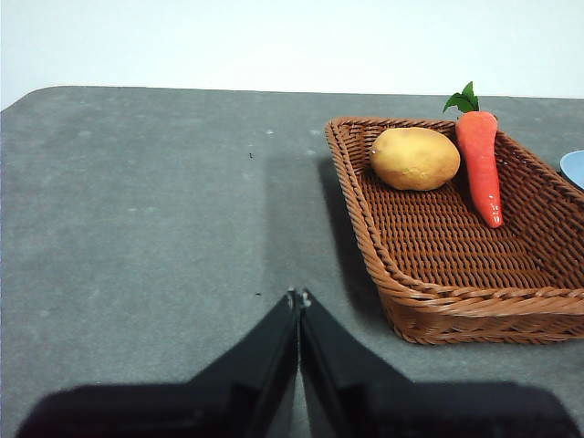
The spot at column 42, row 326 or the spot at column 168, row 174, which one's closer? the spot at column 42, row 326
The spot at column 453, row 296 or the spot at column 183, row 268, which one's closer? the spot at column 453, row 296
The spot at column 127, row 287 or the spot at column 544, row 77, which one's closer? the spot at column 127, row 287
In three-dimensional space, how far apart are the spot at column 544, row 77 and the spot at column 149, row 338? 83.3 cm
Distance from the spot at column 127, row 287 to the spot at column 453, row 296? 21.6 cm
